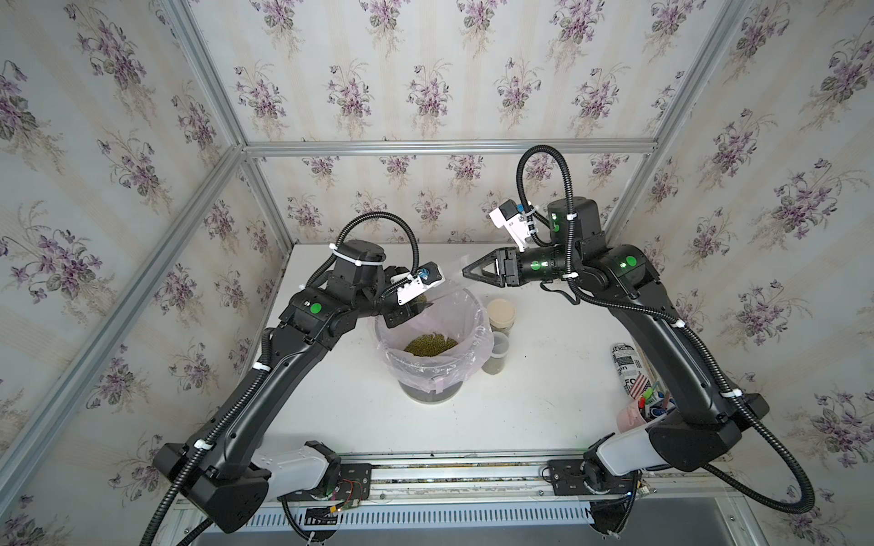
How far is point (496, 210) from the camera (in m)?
0.576
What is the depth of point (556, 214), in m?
0.494
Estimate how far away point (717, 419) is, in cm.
39.6
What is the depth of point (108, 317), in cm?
56.4
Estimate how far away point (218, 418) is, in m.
0.393
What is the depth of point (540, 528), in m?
0.700
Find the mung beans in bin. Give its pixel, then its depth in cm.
(428, 345), 93.3 cm
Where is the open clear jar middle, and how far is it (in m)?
(495, 365), 0.912 m
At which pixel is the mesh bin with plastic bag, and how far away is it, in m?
(431, 356), 0.659 m
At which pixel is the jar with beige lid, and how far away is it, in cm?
(502, 317), 85.6 cm
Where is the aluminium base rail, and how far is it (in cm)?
(468, 492), 73.8 cm
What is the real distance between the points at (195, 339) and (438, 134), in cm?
83.0
